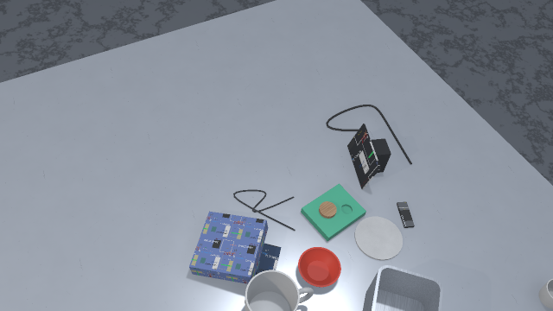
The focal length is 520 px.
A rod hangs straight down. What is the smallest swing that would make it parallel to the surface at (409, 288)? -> ~0 degrees
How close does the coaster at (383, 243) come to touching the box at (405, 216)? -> ~0.014 m
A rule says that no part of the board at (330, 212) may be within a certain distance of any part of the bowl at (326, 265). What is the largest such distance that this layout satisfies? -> ~0.029 m
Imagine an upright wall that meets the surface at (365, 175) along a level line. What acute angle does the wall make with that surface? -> ~15 degrees
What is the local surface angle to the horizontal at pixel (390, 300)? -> ~0 degrees
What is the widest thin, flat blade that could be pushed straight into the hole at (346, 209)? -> ~0.024 m
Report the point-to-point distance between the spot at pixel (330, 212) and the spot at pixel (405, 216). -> ~0.166 m
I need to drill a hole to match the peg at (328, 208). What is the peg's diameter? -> ~0.036 m
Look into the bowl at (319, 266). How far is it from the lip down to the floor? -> ~0.019 m
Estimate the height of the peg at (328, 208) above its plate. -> ~0.008 m
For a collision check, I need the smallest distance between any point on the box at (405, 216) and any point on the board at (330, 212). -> ~0.076 m
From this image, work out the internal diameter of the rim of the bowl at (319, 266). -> ~0.077 m
